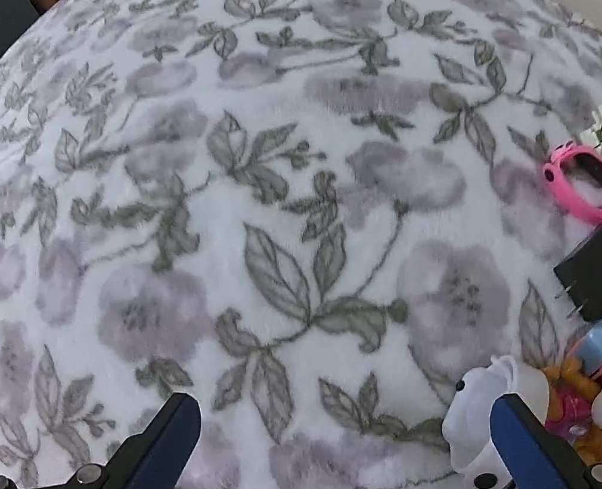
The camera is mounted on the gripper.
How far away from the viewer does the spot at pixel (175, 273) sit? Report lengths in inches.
Depth: 7.6 inches.
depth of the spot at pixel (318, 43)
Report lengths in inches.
9.9 inches, roughly.
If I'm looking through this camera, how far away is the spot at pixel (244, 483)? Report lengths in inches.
The camera is 5.9 inches from the spot at pixel (244, 483).
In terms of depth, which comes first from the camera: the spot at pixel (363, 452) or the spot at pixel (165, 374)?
That would be the spot at pixel (363, 452).
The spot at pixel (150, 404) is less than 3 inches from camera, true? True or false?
false
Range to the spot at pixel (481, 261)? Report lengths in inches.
I'd estimate 6.9 inches.
